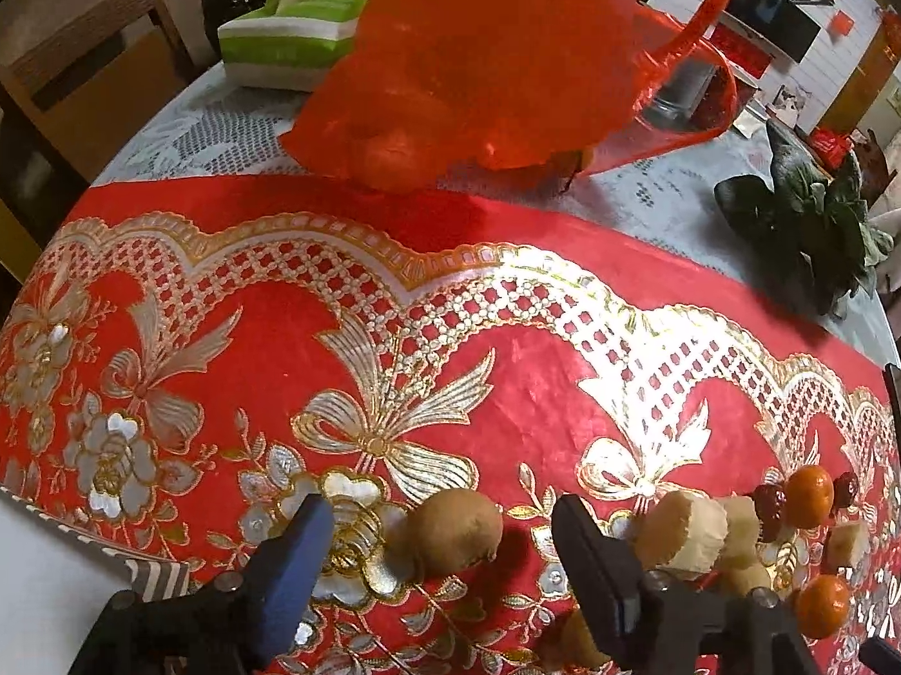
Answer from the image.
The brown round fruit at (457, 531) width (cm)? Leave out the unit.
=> 3
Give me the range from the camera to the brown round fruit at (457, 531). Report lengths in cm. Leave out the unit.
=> 11
